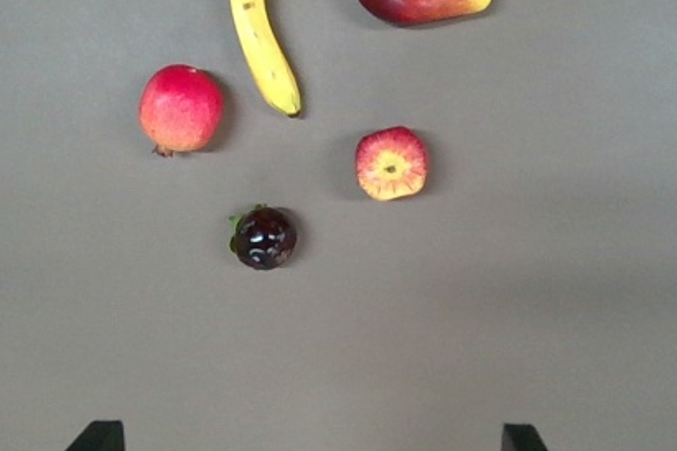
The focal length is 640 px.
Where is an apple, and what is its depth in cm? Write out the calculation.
Position in the image: (389, 163)
Endpoints: (356, 171), (428, 157)
Apparent size = sqrt((428 - 356)^2 + (171 - 157)^2) = 73 px
True size ≈ 6.4 cm
Depth = focal length * true size / apparent size = 640 * 6.4 / 73 = 56.1 cm
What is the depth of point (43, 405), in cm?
70.1
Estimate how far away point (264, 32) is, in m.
0.582
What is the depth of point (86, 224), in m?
0.661
